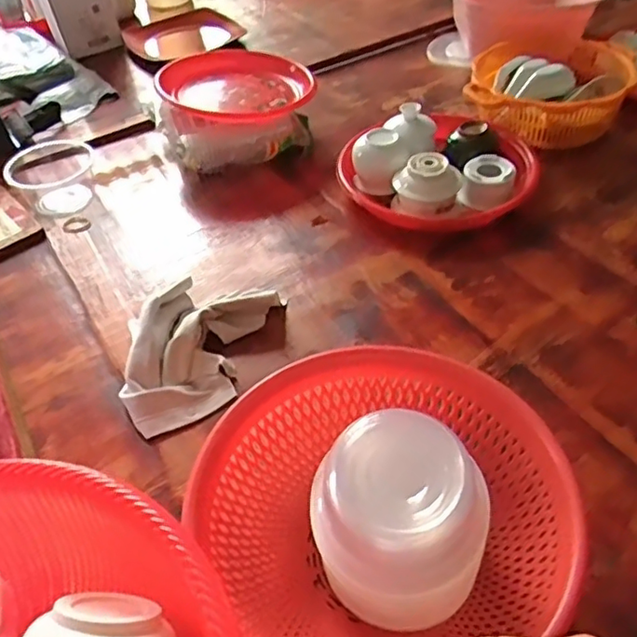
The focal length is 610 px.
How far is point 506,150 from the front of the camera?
0.821 meters

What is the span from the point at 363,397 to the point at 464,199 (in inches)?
14.39

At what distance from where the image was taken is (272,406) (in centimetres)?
48.7

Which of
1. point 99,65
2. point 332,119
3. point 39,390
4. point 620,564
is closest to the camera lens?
point 620,564

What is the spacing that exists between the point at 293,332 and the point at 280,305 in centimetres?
3.2

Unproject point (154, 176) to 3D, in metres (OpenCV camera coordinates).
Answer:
(-0.234, -0.202, 0.872)

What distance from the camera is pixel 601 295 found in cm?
64.6

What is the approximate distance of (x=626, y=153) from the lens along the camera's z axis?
32.14 inches

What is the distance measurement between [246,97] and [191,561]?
0.719 metres

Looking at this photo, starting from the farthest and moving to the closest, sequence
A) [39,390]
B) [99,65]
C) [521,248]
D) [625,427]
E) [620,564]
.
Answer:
[99,65], [521,248], [39,390], [625,427], [620,564]

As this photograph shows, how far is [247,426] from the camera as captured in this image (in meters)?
0.470

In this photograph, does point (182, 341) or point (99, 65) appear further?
point (99, 65)

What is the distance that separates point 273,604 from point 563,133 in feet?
2.262

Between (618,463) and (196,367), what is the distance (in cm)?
38.8

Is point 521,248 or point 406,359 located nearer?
point 406,359

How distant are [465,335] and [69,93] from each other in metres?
0.786

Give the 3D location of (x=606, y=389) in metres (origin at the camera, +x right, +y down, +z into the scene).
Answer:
(0.275, 0.068, 0.585)

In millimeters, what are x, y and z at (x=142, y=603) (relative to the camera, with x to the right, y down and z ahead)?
(-114, 186, 399)

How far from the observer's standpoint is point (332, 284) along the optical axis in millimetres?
689

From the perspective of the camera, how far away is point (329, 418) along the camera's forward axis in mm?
520

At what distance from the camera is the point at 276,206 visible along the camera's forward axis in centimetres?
80.7

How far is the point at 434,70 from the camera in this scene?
1.041m

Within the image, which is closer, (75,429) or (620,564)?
(620,564)
